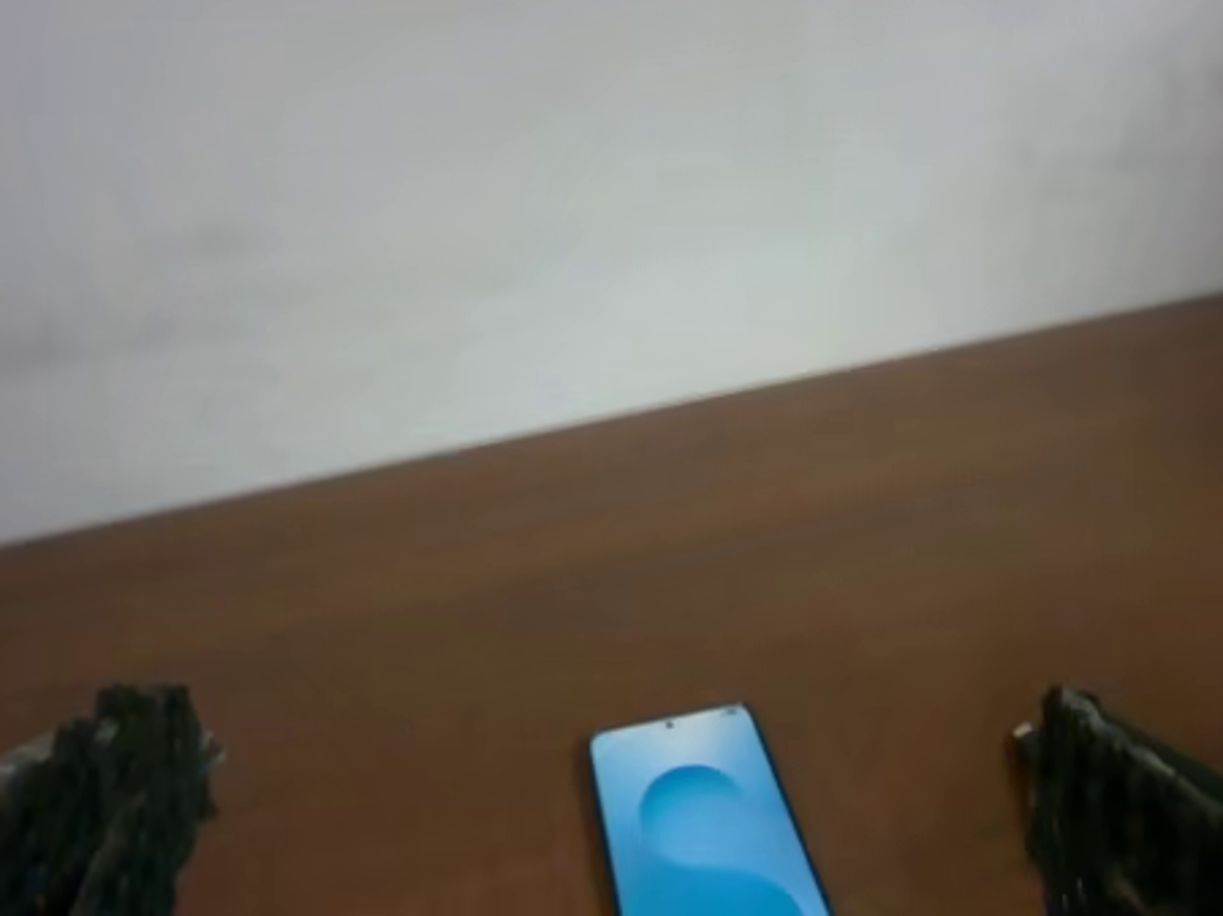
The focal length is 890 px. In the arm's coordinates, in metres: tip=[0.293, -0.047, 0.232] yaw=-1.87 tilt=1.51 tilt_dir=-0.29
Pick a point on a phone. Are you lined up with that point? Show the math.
Phone: pixel (707, 857)
Where the gripper would land, going straight down: below the picture
Gap right in the picture ≈ 0.007 m
Gap up in the picture ≈ 0.146 m
Picture right, in the arm's axes = (cos(yaw), sin(yaw)) = (cos(-1.87), sin(-1.87)) = (-0.295, -0.956)
Picture up, in the arm's axes = (-sin(yaw), cos(yaw)) = (0.956, -0.295)
Move = gap right × picture right + gap up × picture up = 0.007 × (-0.295, -0.956) + 0.146 × (0.956, -0.295) = (0.138, -0.050) m
Target = tip + move = (0.293, -0.047) + (0.138, -0.050) = (0.431, -0.097) m
Distance to move = √(0.138² + (-0.050)²) = 0.147 m
Lined up (within 0.02 m)? 0.147 ≥ 0.02, so no
